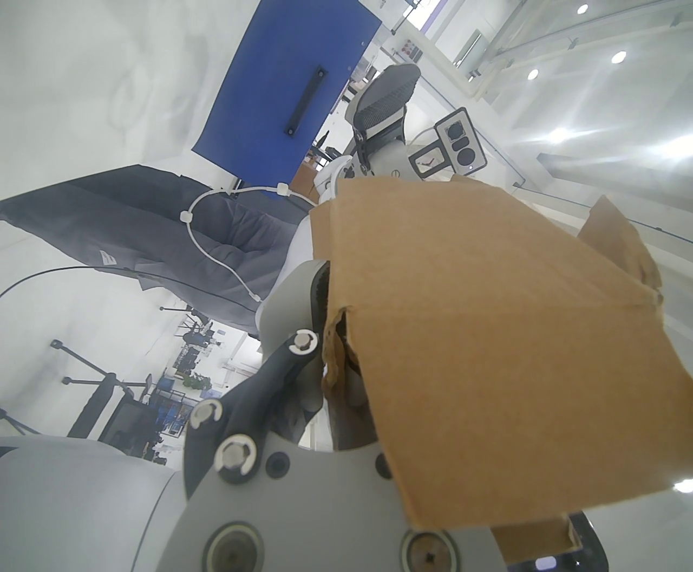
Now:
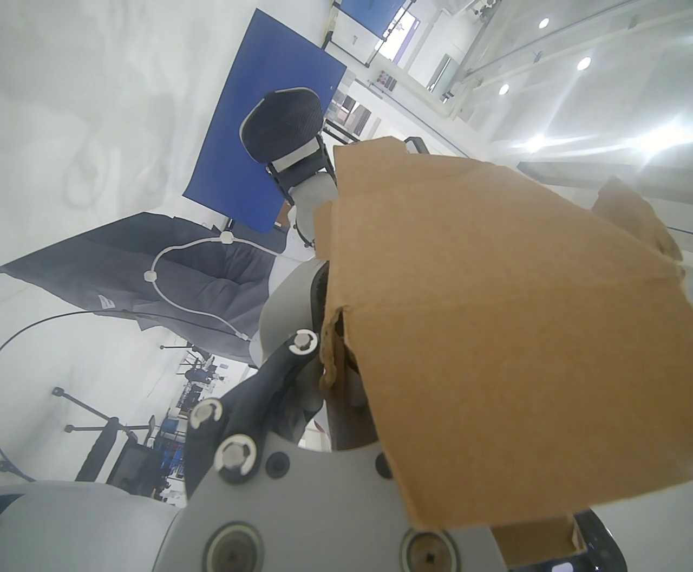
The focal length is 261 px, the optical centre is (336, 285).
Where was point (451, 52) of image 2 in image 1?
[482, 28]
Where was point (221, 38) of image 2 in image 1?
out of view
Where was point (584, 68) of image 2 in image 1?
[618, 62]
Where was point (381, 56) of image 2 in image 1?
[409, 23]
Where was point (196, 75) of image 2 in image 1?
[219, 14]
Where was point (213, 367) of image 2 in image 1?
[211, 332]
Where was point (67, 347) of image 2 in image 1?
[66, 301]
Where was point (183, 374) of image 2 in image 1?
[181, 336]
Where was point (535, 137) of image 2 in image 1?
[558, 129]
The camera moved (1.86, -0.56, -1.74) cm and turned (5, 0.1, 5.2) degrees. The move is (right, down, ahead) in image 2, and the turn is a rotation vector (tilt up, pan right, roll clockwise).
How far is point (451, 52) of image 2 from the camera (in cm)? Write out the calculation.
Match in image 1: (482, 28)
Lens distortion: too large to triangulate
Depth by eye: about 525.5 cm
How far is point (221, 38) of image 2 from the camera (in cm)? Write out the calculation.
Match in image 1: out of view, so can't triangulate
Depth by eye: about 35.3 cm
